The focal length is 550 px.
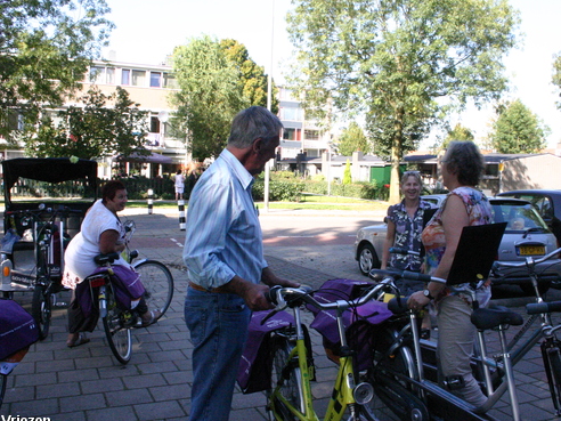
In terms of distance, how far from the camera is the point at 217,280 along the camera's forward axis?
8.09 feet

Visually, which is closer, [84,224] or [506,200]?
[84,224]

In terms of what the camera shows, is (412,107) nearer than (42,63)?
No

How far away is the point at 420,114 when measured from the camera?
3162 cm

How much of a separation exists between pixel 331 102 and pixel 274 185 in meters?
5.91

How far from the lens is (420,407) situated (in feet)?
9.56

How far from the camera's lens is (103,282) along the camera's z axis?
4949 millimetres

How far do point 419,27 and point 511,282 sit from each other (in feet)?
77.0

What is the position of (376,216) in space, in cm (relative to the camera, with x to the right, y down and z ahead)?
(430, 25, 2453)

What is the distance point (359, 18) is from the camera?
2907cm

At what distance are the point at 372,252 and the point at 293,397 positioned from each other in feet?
21.9

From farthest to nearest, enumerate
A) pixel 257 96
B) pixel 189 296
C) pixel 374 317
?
1. pixel 257 96
2. pixel 374 317
3. pixel 189 296

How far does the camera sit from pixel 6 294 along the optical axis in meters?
6.11

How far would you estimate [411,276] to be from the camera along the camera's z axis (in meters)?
2.98

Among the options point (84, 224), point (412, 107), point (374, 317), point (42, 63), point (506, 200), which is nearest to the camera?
point (374, 317)

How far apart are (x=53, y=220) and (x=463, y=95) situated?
26612mm

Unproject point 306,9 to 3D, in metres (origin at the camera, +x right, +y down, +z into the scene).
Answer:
(1.45, -11.27, 30.85)

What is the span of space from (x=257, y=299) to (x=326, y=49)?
2899cm

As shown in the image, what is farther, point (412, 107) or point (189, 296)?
point (412, 107)

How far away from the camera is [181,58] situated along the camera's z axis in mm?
40744

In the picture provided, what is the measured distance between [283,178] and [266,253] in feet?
110

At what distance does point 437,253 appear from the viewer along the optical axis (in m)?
3.40

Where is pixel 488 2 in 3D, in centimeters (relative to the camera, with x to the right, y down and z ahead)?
(1131, -1128, 2941)
